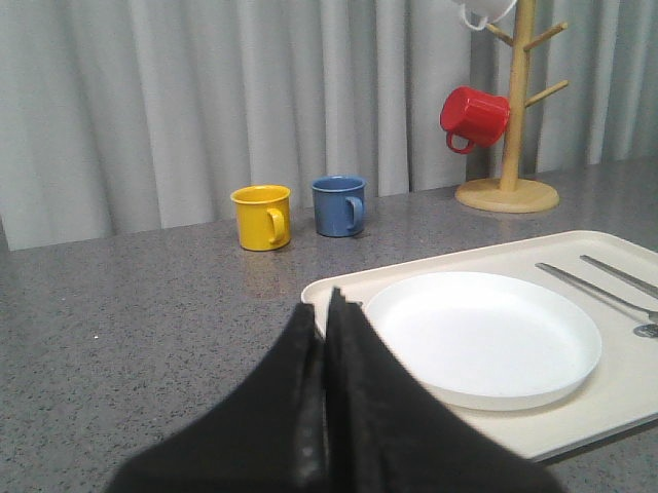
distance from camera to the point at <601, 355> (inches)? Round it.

16 inches

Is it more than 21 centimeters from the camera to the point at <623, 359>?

yep

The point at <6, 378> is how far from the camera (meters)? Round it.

0.42 meters

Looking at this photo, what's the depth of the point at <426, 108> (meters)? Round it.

0.83 meters

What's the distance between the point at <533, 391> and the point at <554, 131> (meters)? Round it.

0.68 meters

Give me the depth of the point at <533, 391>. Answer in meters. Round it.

0.36 meters

